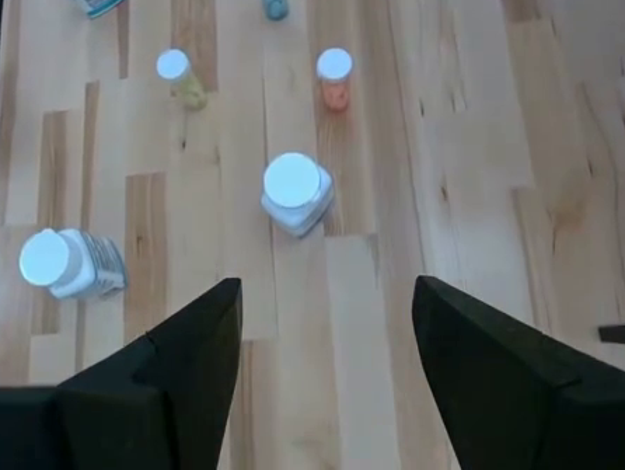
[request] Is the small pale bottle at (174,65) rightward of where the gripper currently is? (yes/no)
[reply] no
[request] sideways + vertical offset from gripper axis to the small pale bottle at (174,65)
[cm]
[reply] The gripper should go 10 centimeters to the left and 4 centimeters up.
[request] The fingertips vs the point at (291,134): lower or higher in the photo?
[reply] In the photo, the fingertips appear lower than the point at (291,134).
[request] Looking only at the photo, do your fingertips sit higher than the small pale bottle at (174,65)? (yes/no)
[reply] No.
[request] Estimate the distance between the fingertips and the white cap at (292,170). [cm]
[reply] Estimated at 21 centimeters.
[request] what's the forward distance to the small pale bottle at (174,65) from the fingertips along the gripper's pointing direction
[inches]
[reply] 11 inches in the pointing direction.
